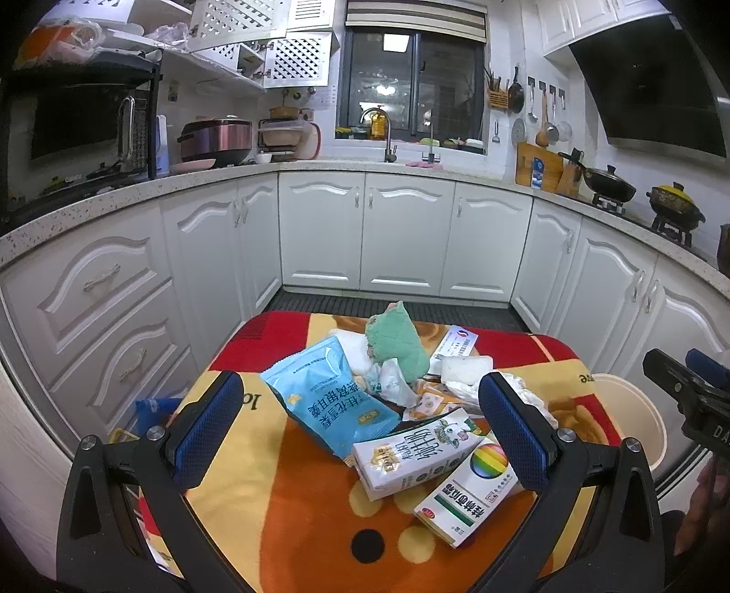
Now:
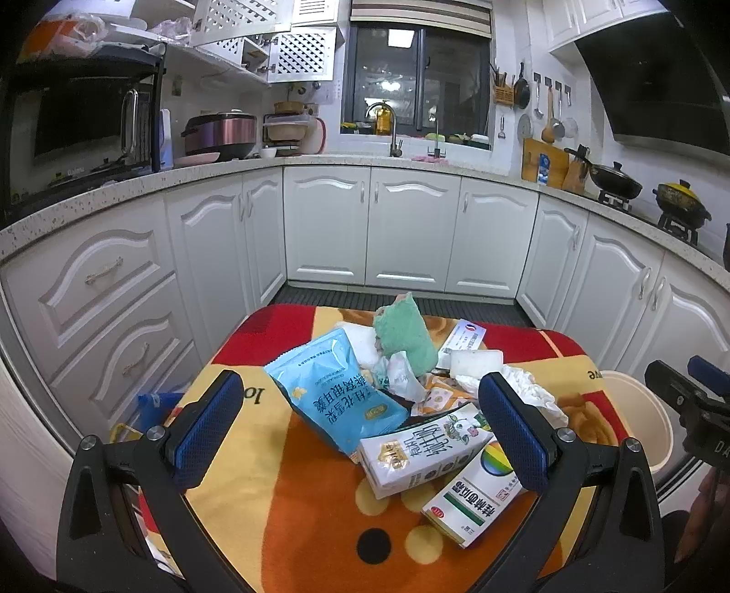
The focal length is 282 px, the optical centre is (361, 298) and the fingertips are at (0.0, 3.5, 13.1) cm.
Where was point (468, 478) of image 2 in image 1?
[458, 481]
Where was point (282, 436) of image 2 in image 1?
[278, 440]
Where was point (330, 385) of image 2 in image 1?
[324, 391]
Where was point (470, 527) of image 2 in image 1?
[460, 528]
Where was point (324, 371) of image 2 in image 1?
[317, 379]
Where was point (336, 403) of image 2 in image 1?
[330, 409]
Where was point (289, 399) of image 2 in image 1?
[284, 405]
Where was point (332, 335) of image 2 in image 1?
[325, 343]
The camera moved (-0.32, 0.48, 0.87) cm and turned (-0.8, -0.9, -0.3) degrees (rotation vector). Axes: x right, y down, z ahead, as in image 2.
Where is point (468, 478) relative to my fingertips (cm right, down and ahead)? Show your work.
Same point in image 1: (458, 481)
Lens distortion: too large to triangulate
Estimated depth ≈ 17.5 cm
Right of the camera ≈ 8.4 cm
Down from the camera ≈ 14.1 cm
Offset = (right, down, depth) - fingertips = (8.4, 14.1, 17.5) - (0.0, 3.5, 13.1) = (8.4, 10.6, 4.4) cm
Between the fingers? no
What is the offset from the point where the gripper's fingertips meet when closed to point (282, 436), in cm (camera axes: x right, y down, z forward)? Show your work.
Same point in image 1: (278, 440)
Lens distortion: too large to triangulate
Estimated depth ≈ 24.9 cm
Right of the camera ≈ -7.9 cm
Down from the camera ≈ 13.8 cm
Offset = (right, down, depth) - fingertips = (-7.9, 13.8, 24.9) - (0.0, 3.5, 13.1) = (-7.9, 10.3, 11.8) cm
Between the fingers? no
